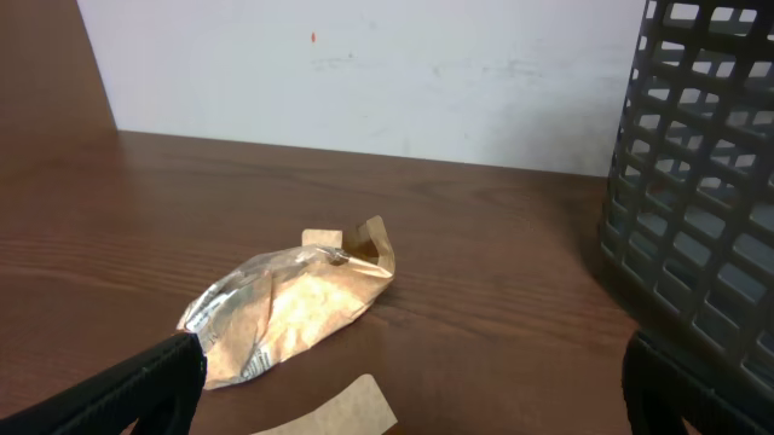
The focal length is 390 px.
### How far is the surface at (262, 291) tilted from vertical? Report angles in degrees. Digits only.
18

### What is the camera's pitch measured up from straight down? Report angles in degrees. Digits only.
58

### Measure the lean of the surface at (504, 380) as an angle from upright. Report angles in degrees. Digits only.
90

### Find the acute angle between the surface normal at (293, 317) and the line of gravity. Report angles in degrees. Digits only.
47

